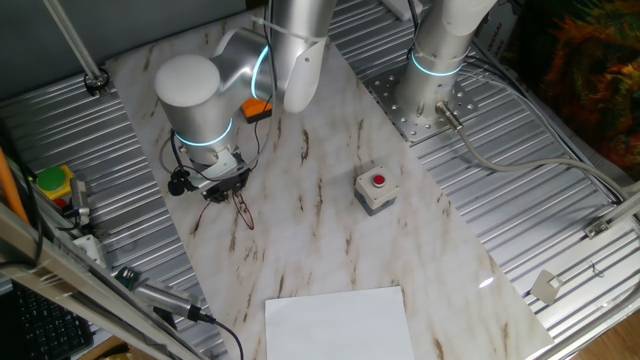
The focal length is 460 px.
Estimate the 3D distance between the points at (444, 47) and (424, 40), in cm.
4.9
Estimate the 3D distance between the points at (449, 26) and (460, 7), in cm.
5.8
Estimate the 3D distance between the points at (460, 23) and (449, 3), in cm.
6.7
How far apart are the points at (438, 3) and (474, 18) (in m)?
0.082
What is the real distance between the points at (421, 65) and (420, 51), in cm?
3.7
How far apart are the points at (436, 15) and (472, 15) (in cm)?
7.2
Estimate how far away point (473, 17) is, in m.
0.939
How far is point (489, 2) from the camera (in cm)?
91.4
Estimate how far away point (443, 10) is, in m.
0.924
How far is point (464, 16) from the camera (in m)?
0.927
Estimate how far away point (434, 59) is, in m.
1.048
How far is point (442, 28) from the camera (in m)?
0.969
